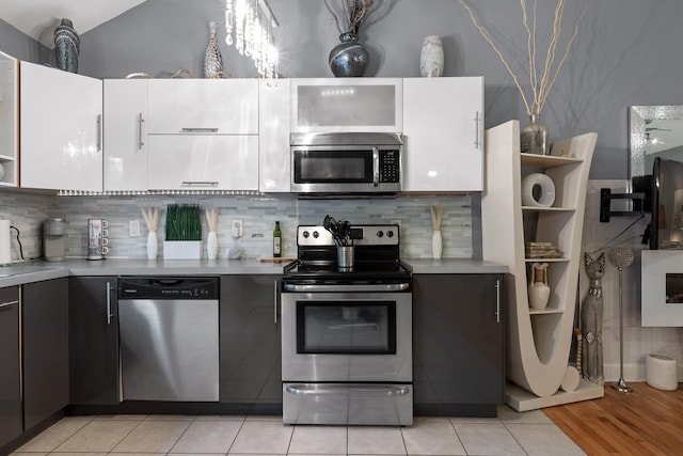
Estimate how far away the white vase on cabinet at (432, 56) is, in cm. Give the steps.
Edges: (431, 35), (431, 77)
Real size ≈ 28.8 cm
Size in pixels = 77 - 35 = 42 px
Focal length ≈ 410 px
Distance = focal length · real size / size in pixels = 410 · 28.8 / 42 = 281.1 cm
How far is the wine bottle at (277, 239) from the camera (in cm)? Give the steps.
Edges: (277, 221), (277, 257)
Real size ≈ 26.3 cm
Size in pixels = 257 - 221 = 36 px
Distance = focal length · real size / size in pixels = 410 · 26.3 / 36 = 299.5 cm
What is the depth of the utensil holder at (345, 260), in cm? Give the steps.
Edges: (345, 245), (345, 271)
Real size ≈ 16.1 cm
Size in pixels = 271 - 245 = 26 px
Distance = focal length · real size / size in pixels = 410 · 16.1 / 26 = 253.9 cm
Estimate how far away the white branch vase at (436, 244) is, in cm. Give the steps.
Edges: (437, 229), (437, 259)
Real size ≈ 21.1 cm
Size in pixels = 259 - 229 = 30 px
Distance = focal length · real size / size in pixels = 410 · 21.1 / 30 = 288.4 cm
